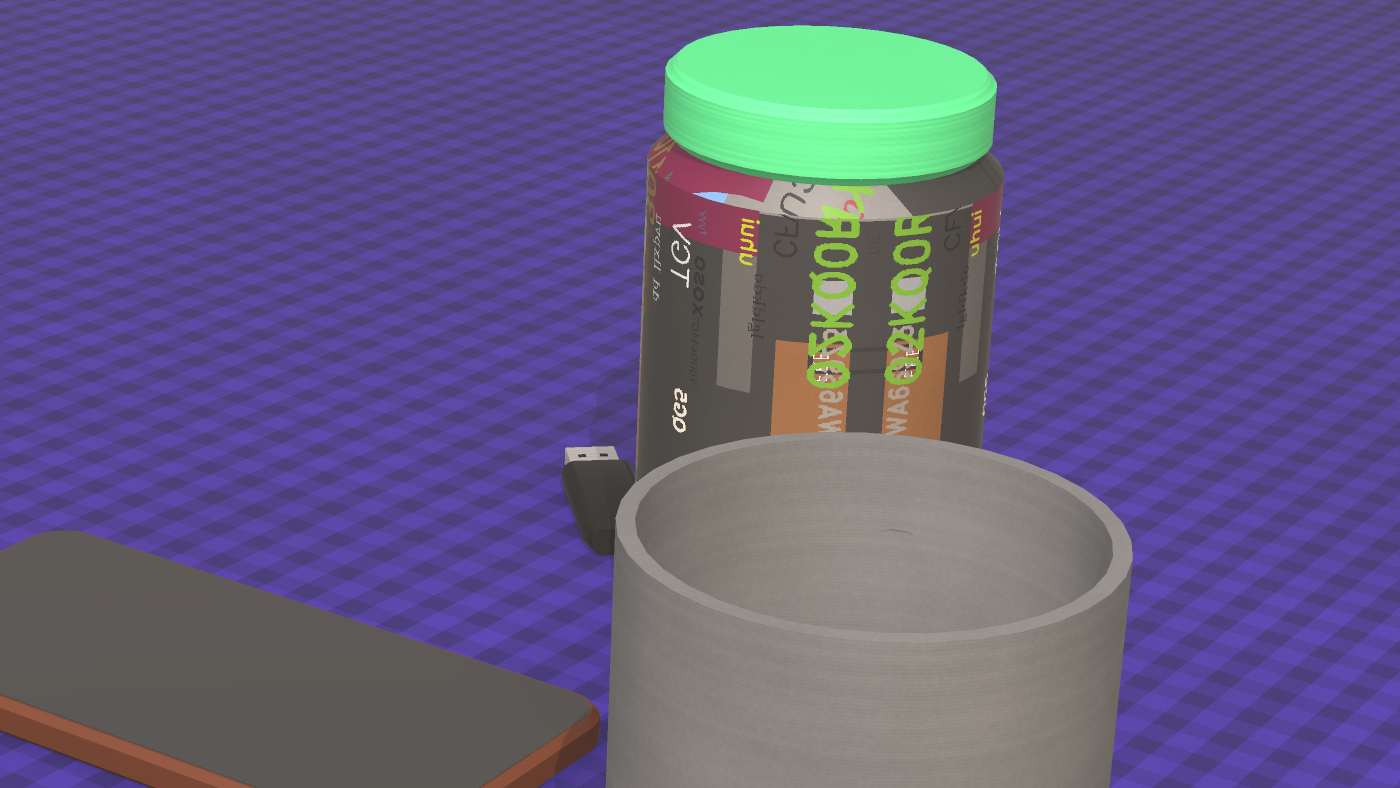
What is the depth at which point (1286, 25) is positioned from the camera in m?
1.201

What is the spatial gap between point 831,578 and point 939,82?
124 millimetres

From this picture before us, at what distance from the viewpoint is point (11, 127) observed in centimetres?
100.6

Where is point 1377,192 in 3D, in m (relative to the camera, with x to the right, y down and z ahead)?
(0.217, -0.064, 1.004)

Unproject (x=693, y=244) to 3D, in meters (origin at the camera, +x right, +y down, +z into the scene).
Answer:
(-0.001, -0.029, 0.605)

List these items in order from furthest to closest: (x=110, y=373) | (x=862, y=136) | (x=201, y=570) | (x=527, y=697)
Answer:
(x=110, y=373)
(x=201, y=570)
(x=527, y=697)
(x=862, y=136)

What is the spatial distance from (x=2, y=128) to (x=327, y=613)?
0.394m

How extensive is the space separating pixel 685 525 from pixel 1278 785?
17.5cm

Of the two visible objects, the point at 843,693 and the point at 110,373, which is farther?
the point at 110,373

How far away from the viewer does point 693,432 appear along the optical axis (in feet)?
2.026

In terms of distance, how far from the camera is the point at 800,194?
0.594 metres

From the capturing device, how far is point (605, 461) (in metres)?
0.748

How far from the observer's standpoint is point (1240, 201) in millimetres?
989

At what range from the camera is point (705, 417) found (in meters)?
0.614

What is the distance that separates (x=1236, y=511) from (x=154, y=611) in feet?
0.862

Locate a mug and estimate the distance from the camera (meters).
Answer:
(867,571), 0.529 meters

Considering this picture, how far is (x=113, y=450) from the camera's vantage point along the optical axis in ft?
2.498

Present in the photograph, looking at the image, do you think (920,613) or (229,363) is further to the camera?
(229,363)
